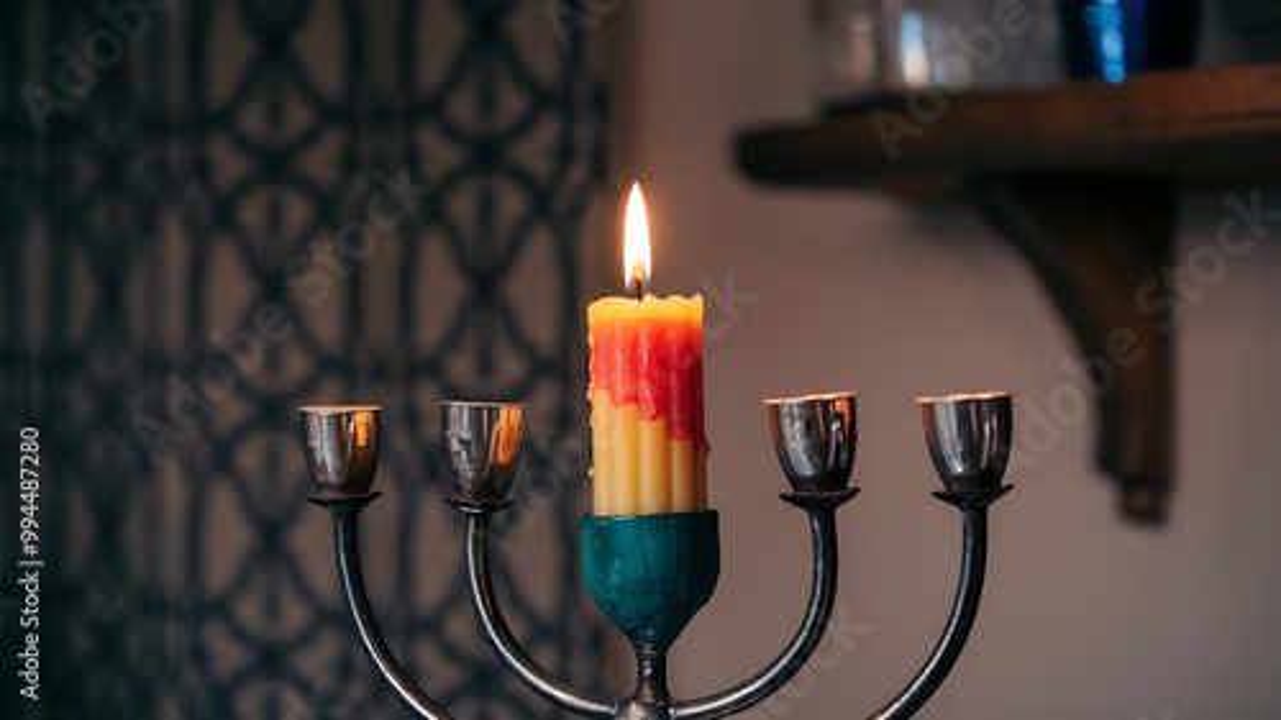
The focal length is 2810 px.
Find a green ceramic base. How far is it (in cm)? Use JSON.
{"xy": [652, 570], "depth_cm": 83.7}
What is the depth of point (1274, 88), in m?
1.002
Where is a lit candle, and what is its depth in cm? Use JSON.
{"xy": [646, 390], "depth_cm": 83.9}
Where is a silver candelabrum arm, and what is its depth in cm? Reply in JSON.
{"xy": [500, 623], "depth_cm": 88.8}
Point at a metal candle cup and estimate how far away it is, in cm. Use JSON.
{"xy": [482, 447], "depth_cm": 87.5}
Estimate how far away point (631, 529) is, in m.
0.838
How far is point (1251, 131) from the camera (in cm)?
101.0
